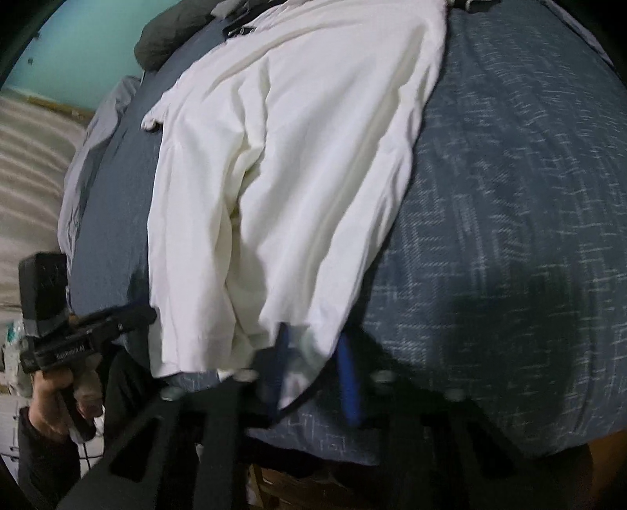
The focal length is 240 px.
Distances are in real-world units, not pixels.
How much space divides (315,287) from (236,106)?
20.1 centimetres

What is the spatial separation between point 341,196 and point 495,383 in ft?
0.423

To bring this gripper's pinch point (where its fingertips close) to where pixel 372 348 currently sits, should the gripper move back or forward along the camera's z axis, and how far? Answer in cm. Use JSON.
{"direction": "back", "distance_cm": 2.2}

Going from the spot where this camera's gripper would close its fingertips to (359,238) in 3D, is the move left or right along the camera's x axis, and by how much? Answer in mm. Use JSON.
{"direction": "right", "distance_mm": 23}

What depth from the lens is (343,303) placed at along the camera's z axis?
0.392 feet

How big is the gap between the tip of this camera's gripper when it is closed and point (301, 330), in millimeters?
8

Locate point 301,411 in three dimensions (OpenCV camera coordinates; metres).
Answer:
(-0.006, 0.085, 0.126)

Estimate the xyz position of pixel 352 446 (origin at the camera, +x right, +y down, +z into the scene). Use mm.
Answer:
(23, 99, 108)

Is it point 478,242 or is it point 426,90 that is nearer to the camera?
point 478,242

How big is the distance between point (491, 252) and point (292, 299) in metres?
0.107

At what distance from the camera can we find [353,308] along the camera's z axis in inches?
4.87

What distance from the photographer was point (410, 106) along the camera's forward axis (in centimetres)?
12.0

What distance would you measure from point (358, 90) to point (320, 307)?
0.507 ft

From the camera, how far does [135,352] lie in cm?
25.2

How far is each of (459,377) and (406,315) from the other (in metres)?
0.042

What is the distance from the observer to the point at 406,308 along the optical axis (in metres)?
0.110

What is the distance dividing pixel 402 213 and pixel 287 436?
6.02 inches

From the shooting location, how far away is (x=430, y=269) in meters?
0.107

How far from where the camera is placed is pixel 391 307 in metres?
0.114

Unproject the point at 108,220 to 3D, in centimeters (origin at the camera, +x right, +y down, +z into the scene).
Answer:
(-49.7, -12.1, 42.4)

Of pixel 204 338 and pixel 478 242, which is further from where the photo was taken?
pixel 204 338

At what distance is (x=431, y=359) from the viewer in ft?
0.325

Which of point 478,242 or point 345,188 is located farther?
point 345,188

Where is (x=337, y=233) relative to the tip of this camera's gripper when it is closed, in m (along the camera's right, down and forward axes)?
(0.013, -0.056, 0.002)

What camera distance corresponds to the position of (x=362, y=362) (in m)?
0.094
